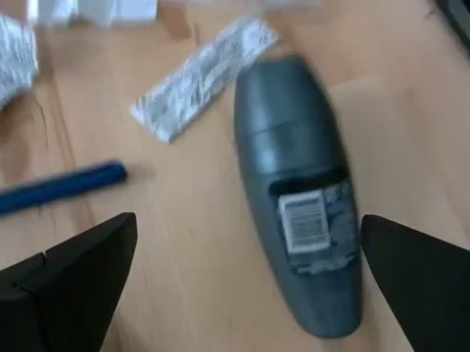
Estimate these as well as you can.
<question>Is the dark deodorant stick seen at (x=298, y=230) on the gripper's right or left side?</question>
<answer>right</answer>
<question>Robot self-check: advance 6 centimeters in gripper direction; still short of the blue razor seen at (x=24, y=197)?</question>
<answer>no</answer>
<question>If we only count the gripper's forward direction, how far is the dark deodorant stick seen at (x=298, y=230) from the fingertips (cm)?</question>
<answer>0.9 centimeters</answer>
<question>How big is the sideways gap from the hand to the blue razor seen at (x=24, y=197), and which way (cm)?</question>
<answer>left 10.4 centimeters</answer>
